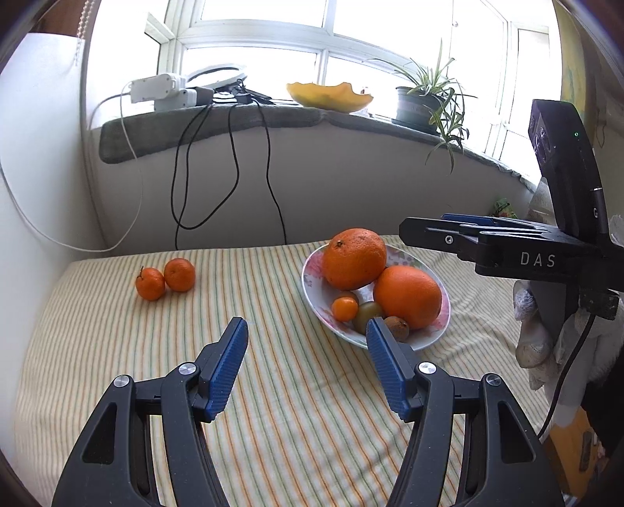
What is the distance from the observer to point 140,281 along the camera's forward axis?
0.22 m

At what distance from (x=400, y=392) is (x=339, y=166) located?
1.489 ft

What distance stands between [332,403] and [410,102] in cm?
64.4

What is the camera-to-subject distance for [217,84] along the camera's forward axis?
1.723 ft

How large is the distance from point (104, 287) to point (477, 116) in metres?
2.16

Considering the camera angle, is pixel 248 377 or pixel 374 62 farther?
pixel 374 62

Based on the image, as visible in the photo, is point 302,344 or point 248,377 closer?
point 248,377

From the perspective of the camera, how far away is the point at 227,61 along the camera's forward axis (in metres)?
0.78

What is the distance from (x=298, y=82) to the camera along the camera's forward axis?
0.37 metres

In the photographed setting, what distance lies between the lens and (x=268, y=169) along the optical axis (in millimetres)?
395

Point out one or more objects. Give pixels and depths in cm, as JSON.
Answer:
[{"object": "flowered plate", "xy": [312, 288], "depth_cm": 24.7}, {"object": "striped cloth", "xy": [273, 410], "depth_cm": 16.5}]

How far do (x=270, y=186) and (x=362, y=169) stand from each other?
19.6cm

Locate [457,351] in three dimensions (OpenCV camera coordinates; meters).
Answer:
(0.170, 0.105, 0.218)

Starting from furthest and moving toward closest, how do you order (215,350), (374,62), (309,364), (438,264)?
(374,62) > (438,264) > (309,364) > (215,350)

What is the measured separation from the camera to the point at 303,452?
136mm

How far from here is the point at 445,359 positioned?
210 millimetres

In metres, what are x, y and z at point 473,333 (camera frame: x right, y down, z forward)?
(0.215, 0.096, 0.245)

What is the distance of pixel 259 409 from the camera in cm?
16.3
